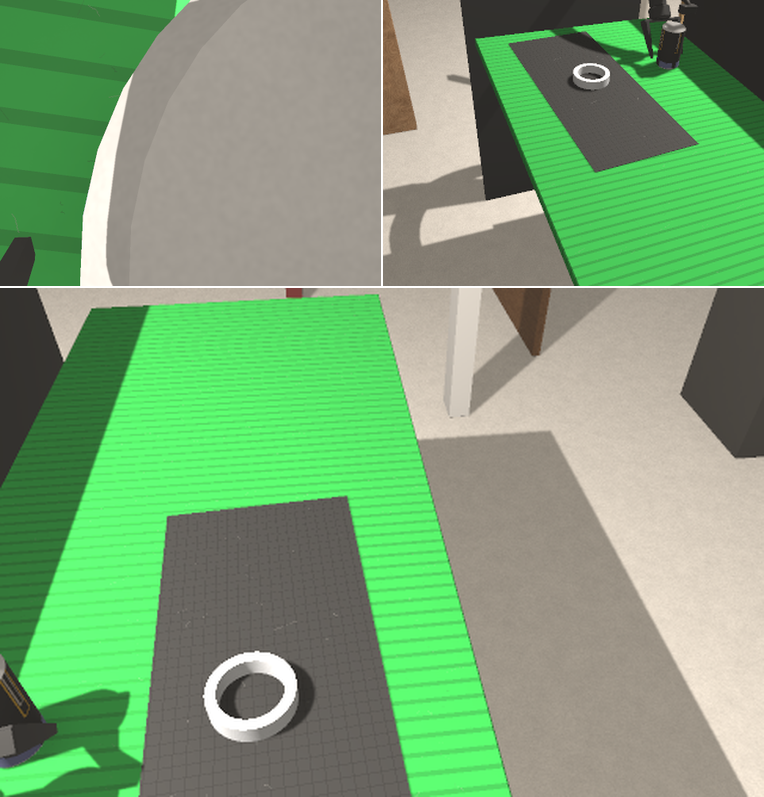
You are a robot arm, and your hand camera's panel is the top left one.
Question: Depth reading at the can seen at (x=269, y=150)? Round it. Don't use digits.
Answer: Three centimetres

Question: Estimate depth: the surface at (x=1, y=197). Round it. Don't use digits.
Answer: Fourteen centimetres

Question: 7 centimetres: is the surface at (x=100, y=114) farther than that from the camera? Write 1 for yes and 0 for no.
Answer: 1

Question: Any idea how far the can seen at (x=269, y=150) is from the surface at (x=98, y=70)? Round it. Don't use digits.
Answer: Thirteen centimetres

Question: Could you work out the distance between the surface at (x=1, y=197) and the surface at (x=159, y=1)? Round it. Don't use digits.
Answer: Nine centimetres

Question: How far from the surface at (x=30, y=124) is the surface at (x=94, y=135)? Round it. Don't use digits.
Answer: Two centimetres

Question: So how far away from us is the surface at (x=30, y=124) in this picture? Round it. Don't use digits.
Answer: Fifteen centimetres

